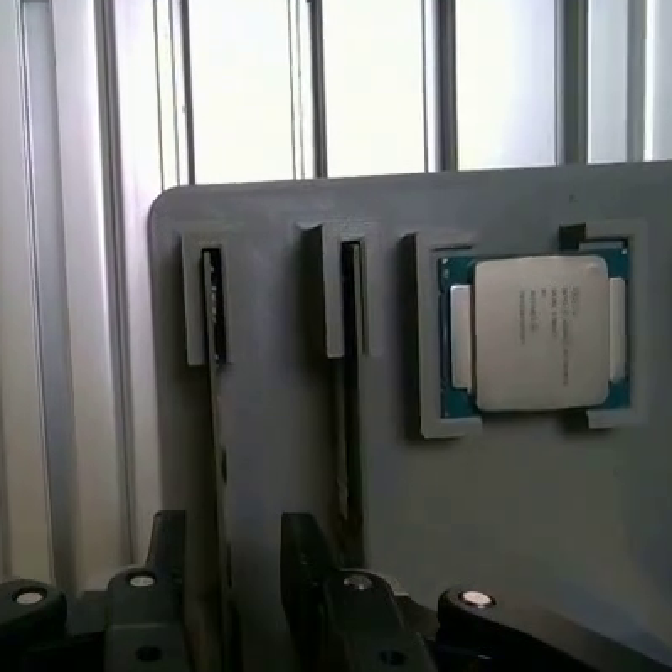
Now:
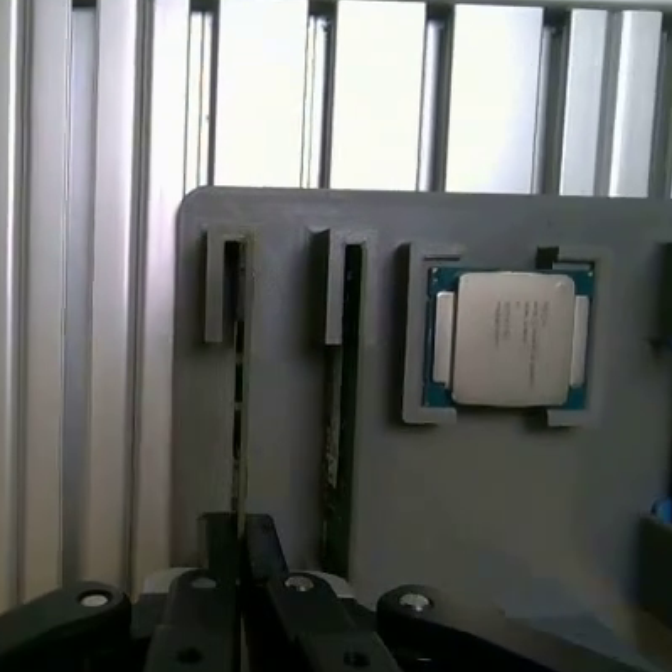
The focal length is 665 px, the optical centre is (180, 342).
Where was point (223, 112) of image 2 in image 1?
[197, 100]
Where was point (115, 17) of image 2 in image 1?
[70, 4]
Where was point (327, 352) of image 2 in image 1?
[329, 365]
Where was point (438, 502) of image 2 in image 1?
[467, 520]
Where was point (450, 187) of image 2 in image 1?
[459, 166]
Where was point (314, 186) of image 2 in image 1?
[305, 176]
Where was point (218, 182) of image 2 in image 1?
[198, 180]
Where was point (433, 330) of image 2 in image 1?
[449, 330]
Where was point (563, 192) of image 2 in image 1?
[587, 163]
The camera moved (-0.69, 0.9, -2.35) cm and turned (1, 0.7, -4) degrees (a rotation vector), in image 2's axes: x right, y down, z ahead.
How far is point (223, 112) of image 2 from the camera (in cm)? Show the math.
Match in image 1: (197, 100)
Lens distortion: small
Corrected for the turn = (197, 100) rotated by (-1, -0.7, 4) degrees = (205, 115)
Disparity in x = 205 − 223 = -18 px
Pixels from centre = 205 − 180 = 25 px
Depth = (focal length × move right − pixels from centre × move ahead) ÷ disparity = (665 × (-0.69) − 25 × (-2.35)) ÷ (-18) = (-458.85 − (-58.75)) ÷ (-18) = -400.1 ÷ (-18) = 22.2 cm
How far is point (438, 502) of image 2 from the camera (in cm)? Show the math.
Match in image 1: (467, 520)
Lens distortion: small
Corrected for the turn = (467, 520) rotated by (-1, -0.7, 4) degrees = (445, 551)
Disparity in y = 551 − 502 = 49 px
Pixels from centre = 551 − 342 = 209 px
Depth = (focal length × move down − pixels from centre × move ahead) ÷ disparity = (665 × 0.9 − 209 × (-2.35)) ÷ 49 = (598.5 − (-491.15)) ÷ 49 = 1089.65 ÷ 49 = 22.2 cm
